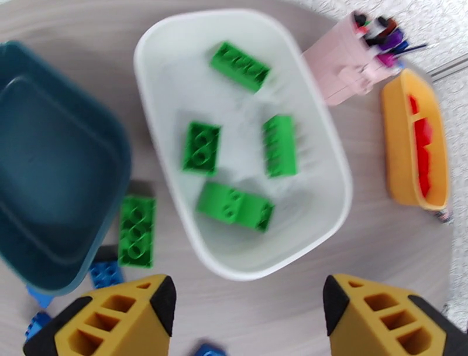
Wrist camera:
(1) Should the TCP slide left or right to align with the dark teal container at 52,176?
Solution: left
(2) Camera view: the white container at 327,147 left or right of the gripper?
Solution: right
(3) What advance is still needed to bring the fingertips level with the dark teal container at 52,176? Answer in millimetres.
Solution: 107 millimetres
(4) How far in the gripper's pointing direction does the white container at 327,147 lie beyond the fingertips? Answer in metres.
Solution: 0.166 metres
